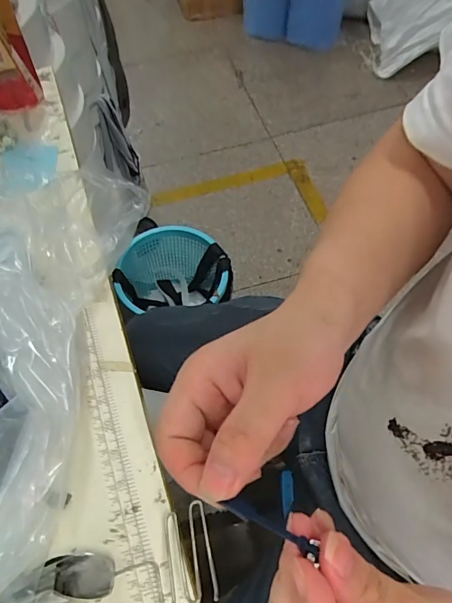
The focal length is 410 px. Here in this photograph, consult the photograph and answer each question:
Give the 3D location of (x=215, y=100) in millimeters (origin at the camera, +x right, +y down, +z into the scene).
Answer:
(-54, -687, 1626)

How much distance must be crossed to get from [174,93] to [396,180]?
4.676 feet

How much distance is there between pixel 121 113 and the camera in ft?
4.07

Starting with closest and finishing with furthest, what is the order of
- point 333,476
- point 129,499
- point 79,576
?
point 79,576 < point 129,499 < point 333,476

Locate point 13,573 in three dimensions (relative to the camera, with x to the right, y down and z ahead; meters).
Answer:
(-0.130, 0.167, 0.215)

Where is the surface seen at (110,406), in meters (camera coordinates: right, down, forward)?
(-0.103, 0.096, 0.344)

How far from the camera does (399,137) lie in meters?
0.36

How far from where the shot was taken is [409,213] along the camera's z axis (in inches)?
13.11

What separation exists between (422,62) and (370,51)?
0.684 ft

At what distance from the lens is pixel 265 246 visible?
132.9 centimetres

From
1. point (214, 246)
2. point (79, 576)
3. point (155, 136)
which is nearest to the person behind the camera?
point (79, 576)

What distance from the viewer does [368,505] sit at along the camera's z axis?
359 mm

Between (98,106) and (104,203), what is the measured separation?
79.4cm

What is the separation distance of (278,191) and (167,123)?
18.69 inches

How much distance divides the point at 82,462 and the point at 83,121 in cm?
74.3

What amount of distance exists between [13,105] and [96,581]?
54.8 cm

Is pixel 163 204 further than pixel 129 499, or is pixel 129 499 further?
pixel 163 204

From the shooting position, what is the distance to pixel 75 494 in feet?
0.98

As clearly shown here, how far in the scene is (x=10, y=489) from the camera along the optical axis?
0.22 meters

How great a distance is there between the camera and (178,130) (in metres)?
1.56

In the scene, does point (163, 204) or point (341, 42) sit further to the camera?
point (341, 42)

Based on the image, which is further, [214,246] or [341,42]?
[341,42]

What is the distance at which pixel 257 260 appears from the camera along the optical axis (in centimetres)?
129.3
